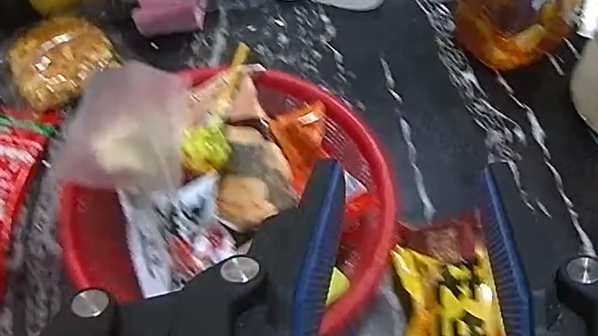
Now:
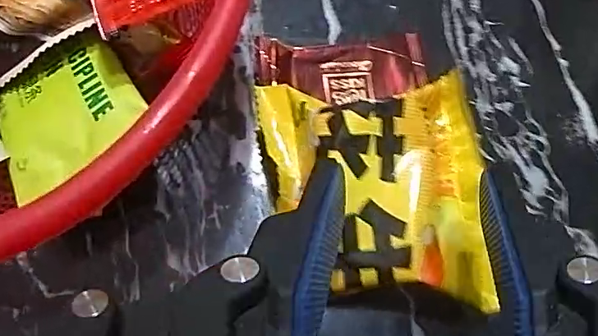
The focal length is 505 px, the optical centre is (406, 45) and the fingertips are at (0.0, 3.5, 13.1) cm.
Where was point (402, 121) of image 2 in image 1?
[479, 267]
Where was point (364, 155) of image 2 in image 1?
[460, 287]
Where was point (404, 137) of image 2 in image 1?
[480, 275]
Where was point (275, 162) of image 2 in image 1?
[409, 298]
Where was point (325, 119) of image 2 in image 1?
[437, 270]
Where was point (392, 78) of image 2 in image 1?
[469, 240]
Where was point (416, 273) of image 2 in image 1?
out of view
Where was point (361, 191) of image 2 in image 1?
[459, 305]
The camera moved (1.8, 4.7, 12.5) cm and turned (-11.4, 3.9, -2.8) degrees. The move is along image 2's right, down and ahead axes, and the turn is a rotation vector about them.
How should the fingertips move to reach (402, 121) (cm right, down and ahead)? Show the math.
In image 1: (479, 267)
Lens distortion: too large to triangulate
Estimated depth: about 14.3 cm
Right of the camera = (x - centre x) * depth / focal length = (402 - 406) * 14.3 / 505 = -0.1 cm
Down from the camera = (y - centre y) * depth / focal length = (121 - 45) * 14.3 / 505 = 2.2 cm
Offset = (right, down, depth) - fingertips = (-0.1, 2.2, 14.3) - (0.0, 3.5, 13.1) = (-0.1, -1.3, 1.2) cm
Between the fingers? no
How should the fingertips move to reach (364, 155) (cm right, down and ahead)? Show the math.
In image 1: (460, 287)
Lens distortion: too large to triangulate
Estimated depth: about 13.7 cm
Right of the camera = (x - centre x) * depth / focal length = (364 - 406) * 13.7 / 505 = -1.1 cm
Down from the camera = (y - centre y) * depth / focal length = (155 - 45) * 13.7 / 505 = 3.0 cm
Offset = (right, down, depth) - fingertips = (-1.1, 3.0, 13.7) - (0.0, 3.5, 13.1) = (-1.1, -0.5, 0.6) cm
Between the fingers? maybe
